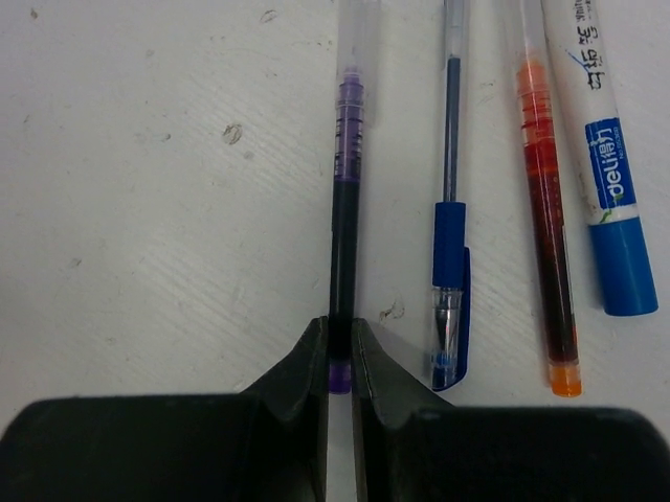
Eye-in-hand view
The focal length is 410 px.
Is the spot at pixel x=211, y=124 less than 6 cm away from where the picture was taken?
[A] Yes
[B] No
[B]
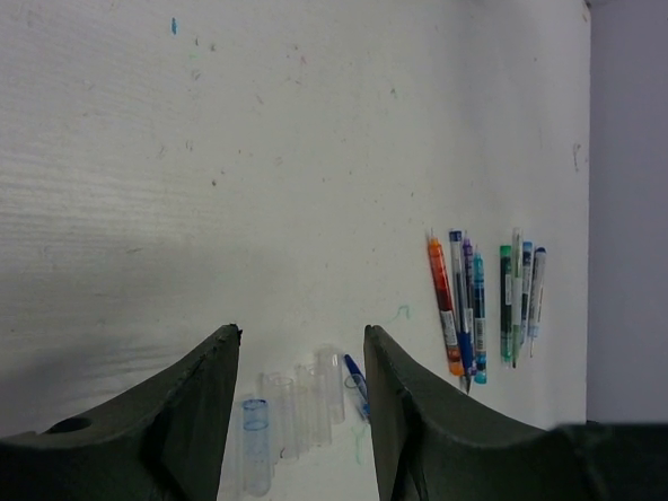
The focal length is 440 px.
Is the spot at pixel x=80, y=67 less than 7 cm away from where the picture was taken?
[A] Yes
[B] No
[B]
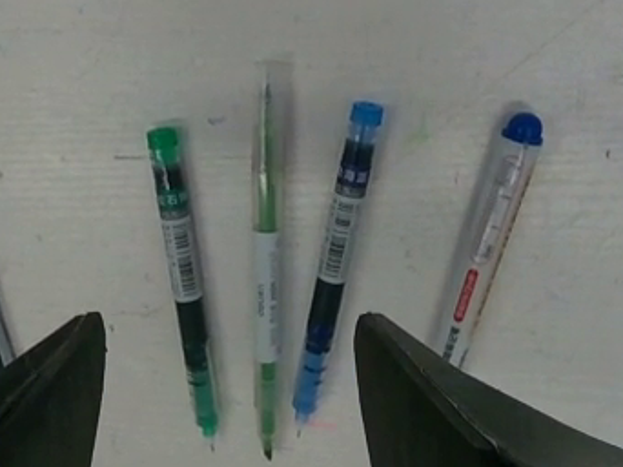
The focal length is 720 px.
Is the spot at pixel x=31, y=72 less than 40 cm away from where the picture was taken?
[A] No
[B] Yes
[B]
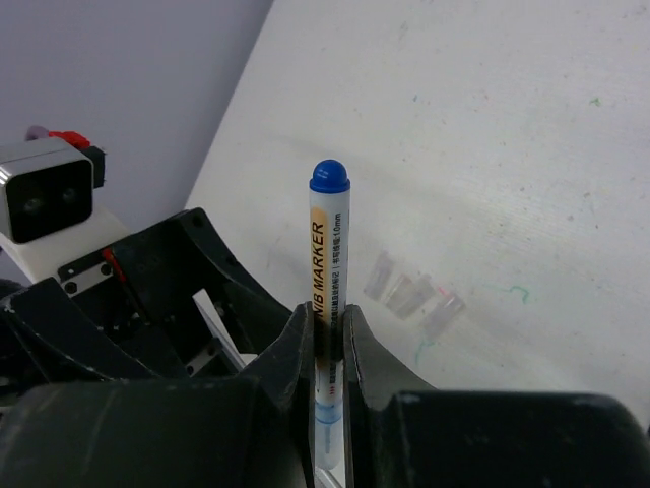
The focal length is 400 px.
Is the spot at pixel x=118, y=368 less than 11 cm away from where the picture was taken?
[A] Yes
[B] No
[B]
